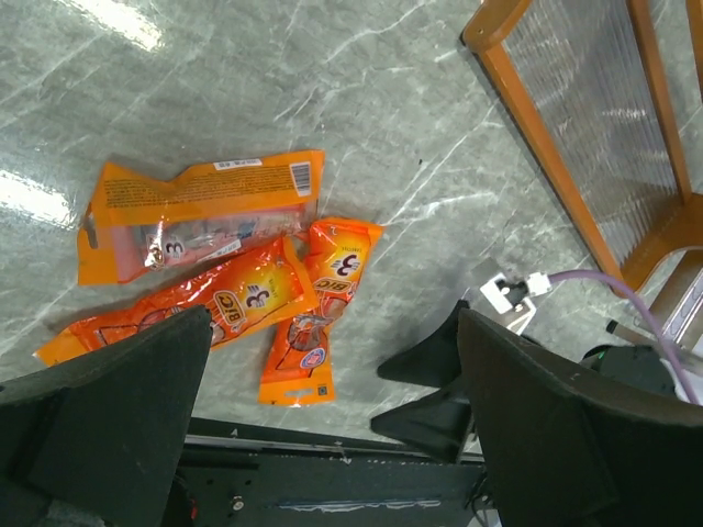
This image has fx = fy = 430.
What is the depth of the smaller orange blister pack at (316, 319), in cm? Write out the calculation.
Real span ≈ 17.1 cm
Opposite edges: (292, 404), (346, 219)
Span in the image = √((346 − 292)² + (404 − 219)²) = 193 px
Depth = focal length × real span / span in the image = 430 × 17.1 / 193 = 38.1 cm
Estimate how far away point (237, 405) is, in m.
0.39
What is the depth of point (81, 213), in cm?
26.9
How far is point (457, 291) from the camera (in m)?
0.48
